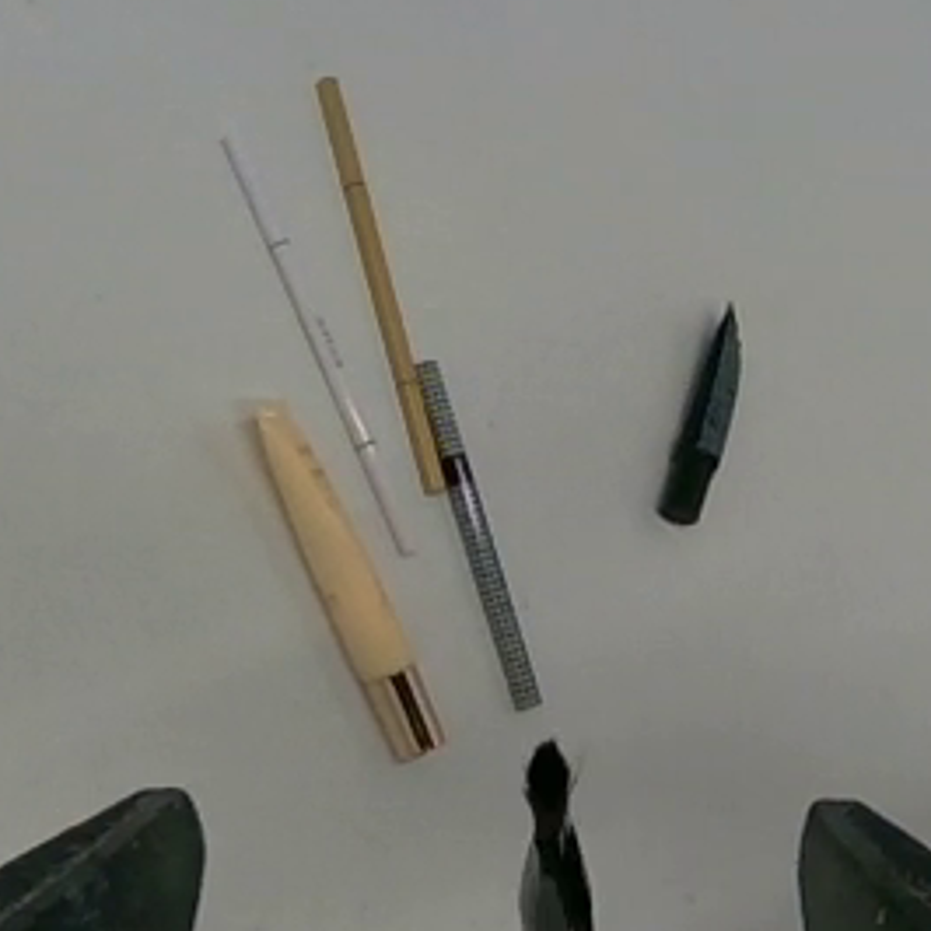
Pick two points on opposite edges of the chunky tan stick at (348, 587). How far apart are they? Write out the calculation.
Actual size ~ 12.5 cm
Edges: (267, 403), (423, 754)
Size in pixels = sqrt((423 - 267)**2 + (754 - 403)**2) = 384 px
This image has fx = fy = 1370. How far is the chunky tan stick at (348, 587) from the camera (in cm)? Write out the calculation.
Distance from the camera = focal length * actual size / size in pixels = 1370 * 12.5 / 384 = 44.6 cm
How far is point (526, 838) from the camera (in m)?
0.485
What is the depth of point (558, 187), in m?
0.541
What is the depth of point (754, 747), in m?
0.556
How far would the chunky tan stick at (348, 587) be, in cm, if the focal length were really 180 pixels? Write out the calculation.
Distance from the camera = focal length * actual size / size in pixels = 180 * 12.5 / 384 = 5.9 cm
